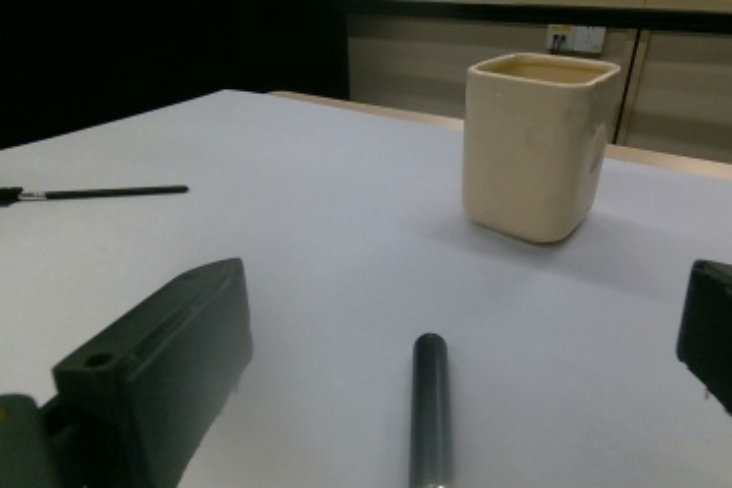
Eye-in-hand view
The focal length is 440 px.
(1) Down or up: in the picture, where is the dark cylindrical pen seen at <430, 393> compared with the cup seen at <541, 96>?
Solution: down
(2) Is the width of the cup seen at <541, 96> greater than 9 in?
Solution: no
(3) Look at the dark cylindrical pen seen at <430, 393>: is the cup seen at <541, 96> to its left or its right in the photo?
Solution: right
